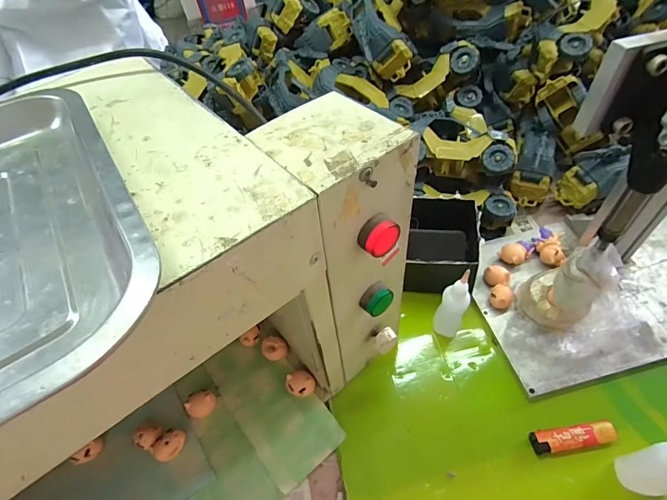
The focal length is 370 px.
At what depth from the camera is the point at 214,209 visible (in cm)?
20.3

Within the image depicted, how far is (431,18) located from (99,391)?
25.71 inches

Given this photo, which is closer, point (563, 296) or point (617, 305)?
point (563, 296)

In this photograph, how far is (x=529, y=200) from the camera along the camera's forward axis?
1.781ft

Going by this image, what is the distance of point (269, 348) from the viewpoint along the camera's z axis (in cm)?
42.1

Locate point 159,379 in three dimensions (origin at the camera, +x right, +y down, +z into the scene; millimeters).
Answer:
(-95, 70, 203)

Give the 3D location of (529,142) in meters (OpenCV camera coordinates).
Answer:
(0.279, -0.153, 0.531)

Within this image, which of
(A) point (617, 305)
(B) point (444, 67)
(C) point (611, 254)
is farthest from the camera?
(B) point (444, 67)

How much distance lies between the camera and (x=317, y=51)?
2.028 feet

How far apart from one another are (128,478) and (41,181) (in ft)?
0.97

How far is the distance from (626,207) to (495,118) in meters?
0.35

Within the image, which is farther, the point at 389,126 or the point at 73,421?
the point at 389,126

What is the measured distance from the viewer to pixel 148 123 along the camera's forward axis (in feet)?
0.88

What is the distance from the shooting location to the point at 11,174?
0.786 ft

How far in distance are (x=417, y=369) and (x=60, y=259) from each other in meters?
0.36

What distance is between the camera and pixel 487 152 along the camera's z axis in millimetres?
496

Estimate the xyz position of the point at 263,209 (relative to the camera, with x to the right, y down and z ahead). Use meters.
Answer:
(-0.038, -0.022, 0.201)

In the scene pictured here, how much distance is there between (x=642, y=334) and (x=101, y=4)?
0.97 m

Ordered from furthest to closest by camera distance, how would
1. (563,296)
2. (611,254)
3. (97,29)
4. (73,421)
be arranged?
(97,29)
(563,296)
(611,254)
(73,421)

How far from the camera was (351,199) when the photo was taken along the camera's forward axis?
229 millimetres

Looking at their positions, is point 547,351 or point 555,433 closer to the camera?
point 555,433

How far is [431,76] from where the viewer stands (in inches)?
22.35

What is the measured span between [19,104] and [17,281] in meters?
0.16
